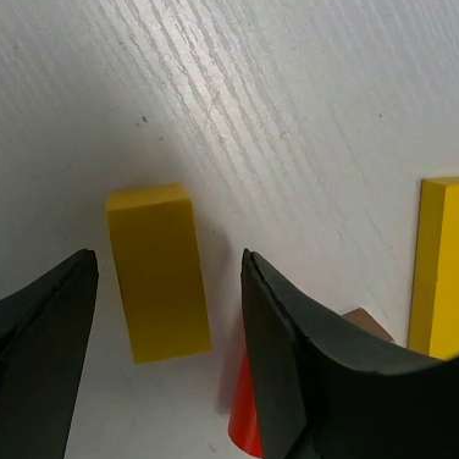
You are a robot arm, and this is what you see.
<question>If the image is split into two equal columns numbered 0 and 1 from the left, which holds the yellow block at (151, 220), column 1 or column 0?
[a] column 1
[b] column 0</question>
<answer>b</answer>
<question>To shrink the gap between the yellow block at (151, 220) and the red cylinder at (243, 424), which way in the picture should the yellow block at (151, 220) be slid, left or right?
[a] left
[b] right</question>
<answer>b</answer>
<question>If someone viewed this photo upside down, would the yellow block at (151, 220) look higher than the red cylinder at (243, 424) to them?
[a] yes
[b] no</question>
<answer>b</answer>
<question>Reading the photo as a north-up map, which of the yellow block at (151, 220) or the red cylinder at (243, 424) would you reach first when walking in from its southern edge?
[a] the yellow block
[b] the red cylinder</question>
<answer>b</answer>
